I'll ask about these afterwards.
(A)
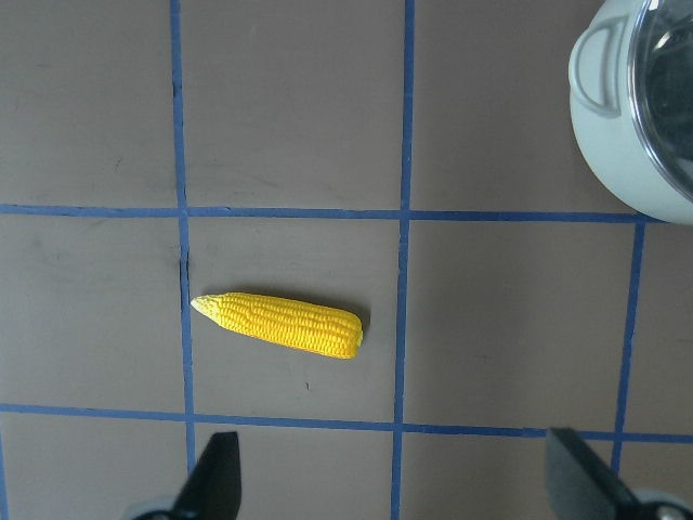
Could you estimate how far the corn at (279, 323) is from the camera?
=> approximately 0.51 metres
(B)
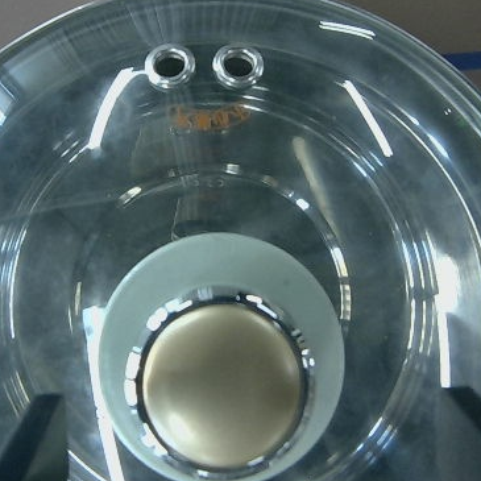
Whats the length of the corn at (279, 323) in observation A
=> approximately 0.18 metres
